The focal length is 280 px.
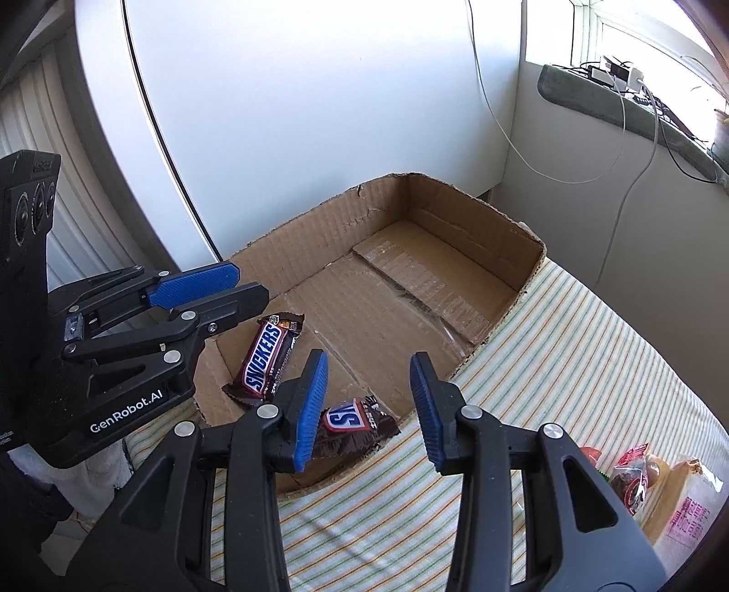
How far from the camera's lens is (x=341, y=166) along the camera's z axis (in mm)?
302

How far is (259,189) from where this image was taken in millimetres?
253

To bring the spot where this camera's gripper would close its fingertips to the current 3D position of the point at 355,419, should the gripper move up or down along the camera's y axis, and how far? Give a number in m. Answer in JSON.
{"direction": "down", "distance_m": 0.025}

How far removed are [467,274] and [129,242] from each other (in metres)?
0.429

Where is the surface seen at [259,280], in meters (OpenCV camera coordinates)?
(-0.091, -0.006, 0.229)

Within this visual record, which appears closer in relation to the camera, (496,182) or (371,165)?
(371,165)

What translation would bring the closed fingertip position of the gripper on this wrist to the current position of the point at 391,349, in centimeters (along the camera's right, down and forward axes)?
(1.8, 1.0, 8.0)

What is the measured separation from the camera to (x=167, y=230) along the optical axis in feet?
0.667

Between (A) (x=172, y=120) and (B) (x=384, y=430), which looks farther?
(A) (x=172, y=120)

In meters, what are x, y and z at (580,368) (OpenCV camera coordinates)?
(0.183, 0.069, 0.180)

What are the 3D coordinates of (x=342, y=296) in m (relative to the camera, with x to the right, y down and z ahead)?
(-0.020, 0.008, 0.246)

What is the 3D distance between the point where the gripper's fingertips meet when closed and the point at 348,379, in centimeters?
7.4

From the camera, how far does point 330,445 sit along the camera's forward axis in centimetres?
11.4

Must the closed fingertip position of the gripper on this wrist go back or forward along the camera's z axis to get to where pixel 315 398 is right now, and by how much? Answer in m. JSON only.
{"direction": "back", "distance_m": 0.041}

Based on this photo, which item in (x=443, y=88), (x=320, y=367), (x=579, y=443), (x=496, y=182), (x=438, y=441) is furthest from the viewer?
(x=496, y=182)

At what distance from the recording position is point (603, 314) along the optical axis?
20.8 cm

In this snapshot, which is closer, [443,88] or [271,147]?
[271,147]

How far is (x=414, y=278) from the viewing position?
250mm

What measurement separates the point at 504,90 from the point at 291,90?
427 millimetres

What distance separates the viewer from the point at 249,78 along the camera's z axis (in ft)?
0.574

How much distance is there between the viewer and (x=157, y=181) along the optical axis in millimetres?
174

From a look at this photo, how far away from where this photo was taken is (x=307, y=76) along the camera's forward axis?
20.6 centimetres

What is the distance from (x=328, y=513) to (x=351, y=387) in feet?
0.306

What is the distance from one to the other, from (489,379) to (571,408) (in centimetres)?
7.8

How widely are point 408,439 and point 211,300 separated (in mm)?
149

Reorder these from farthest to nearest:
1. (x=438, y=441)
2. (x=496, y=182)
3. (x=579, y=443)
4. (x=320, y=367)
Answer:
(x=496, y=182), (x=579, y=443), (x=320, y=367), (x=438, y=441)

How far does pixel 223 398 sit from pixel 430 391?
5.78 inches
